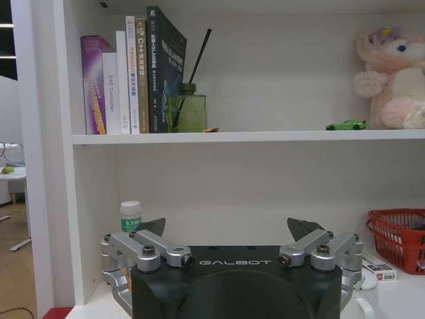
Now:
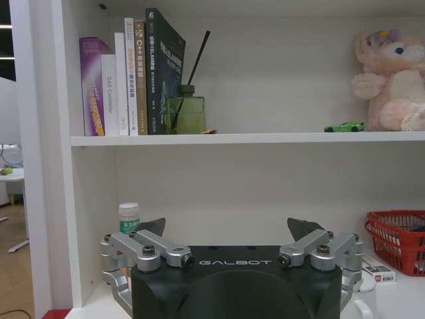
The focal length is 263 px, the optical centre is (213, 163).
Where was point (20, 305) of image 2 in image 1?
[22, 303]
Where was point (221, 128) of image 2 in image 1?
[222, 126]
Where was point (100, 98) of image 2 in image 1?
[102, 96]
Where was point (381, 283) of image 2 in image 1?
[383, 281]
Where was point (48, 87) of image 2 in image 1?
[50, 86]
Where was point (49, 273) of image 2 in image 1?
[51, 271]
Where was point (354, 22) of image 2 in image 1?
[356, 19]
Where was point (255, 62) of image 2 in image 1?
[257, 60]
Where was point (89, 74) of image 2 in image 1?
[91, 73]
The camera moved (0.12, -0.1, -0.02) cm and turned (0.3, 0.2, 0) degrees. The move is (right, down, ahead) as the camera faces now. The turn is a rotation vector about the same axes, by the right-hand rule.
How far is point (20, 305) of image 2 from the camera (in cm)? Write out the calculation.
In image 1: (22, 303)
Lens distortion: small
Corrected for the turn = (22, 303) rotated by (-0.3, -0.2, 0) degrees = (20, 305)
Disparity in x = 20 - 20 = 0 px, too small to triangulate
Depth by eye ≈ 170.8 cm
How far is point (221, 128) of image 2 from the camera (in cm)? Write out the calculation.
In image 1: (222, 126)
Lens distortion: small
Corrected for the turn = (222, 126) rotated by (-0.3, -0.2, 0) degrees = (221, 127)
Disparity in y = 127 - 128 = -1 px, too small to triangulate
Depth by eye ≈ 70.5 cm
